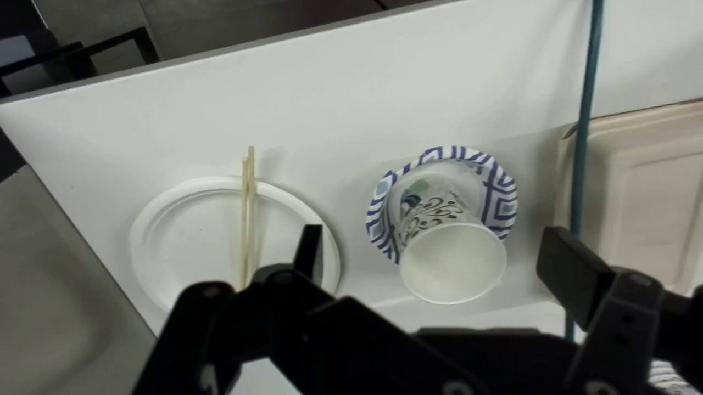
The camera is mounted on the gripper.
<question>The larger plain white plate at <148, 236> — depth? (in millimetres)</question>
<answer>425</answer>
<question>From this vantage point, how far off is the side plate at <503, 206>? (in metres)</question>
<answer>0.401</answer>
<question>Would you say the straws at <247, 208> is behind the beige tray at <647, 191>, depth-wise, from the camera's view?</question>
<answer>Yes</answer>
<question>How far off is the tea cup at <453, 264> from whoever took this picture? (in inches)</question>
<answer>13.2</answer>
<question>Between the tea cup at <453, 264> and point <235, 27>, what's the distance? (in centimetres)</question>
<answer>103.0</answer>
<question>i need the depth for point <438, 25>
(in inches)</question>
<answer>13.5</answer>
